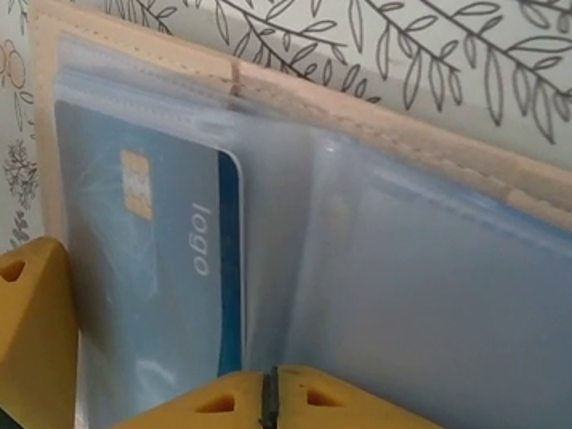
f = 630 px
is the card holder at (476, 167) behind the blue credit card at (154, 255) depth-wise
Answer yes or no.
Answer: no
is the spot at pixel (561, 60) behind the spot at pixel (10, 12) depth-wise
Answer yes or no.
Answer: no
is the spot at pixel (31, 178) behind the spot at pixel (366, 18) depth-wise
Answer yes or no.
Answer: yes
What is the distance between the spot at pixel (31, 178) and the blue credit card at (154, 255), measured point to point?
Answer: roughly 0.065 m
Estimate depth: the spot at pixel (318, 16).
Answer: roughly 0.088 m
is the camera less than 0.05 m away from the spot at pixel (361, 239)
Answer yes or no.
Answer: no
